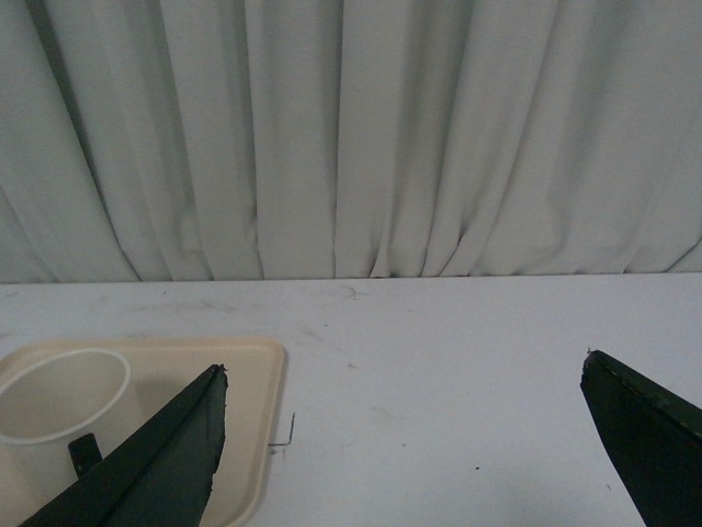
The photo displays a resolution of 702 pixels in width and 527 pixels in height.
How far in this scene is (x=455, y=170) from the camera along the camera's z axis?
508 mm

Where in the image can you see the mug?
[55, 412]

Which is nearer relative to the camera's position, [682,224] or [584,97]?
[584,97]

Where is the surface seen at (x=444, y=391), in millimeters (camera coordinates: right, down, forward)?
(95, 124, 443)

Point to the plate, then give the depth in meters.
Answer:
(258, 440), 0.389 meters

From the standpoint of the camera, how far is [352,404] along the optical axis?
0.429 metres

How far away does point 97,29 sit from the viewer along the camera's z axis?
427mm

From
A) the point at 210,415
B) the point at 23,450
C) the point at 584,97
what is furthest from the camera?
the point at 584,97

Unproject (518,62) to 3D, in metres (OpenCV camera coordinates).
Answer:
(0.167, -0.207, 0.434)

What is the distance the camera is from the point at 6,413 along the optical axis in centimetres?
32.4

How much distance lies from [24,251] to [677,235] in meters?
0.883

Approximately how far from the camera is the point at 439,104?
1.603ft

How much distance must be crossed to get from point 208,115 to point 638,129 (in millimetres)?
478

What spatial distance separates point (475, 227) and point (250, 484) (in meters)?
0.390

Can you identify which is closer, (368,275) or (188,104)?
(188,104)

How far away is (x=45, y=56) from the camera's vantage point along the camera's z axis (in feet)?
1.470

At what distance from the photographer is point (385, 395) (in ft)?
1.440

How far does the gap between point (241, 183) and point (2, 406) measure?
1.020ft

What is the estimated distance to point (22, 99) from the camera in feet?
1.504
